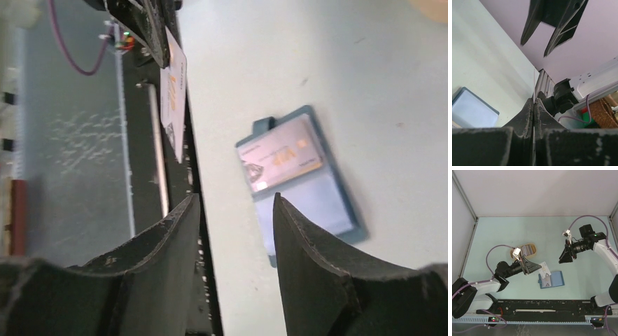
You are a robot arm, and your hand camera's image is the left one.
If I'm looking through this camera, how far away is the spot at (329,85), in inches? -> About 13.1 inches
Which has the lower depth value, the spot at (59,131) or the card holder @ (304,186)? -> The card holder @ (304,186)
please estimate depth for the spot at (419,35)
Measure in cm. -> About 28.8 centimetres
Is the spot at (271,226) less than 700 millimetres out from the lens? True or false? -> True
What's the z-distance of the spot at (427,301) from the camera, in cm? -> About 3.4 centimetres
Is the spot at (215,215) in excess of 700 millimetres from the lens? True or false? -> False
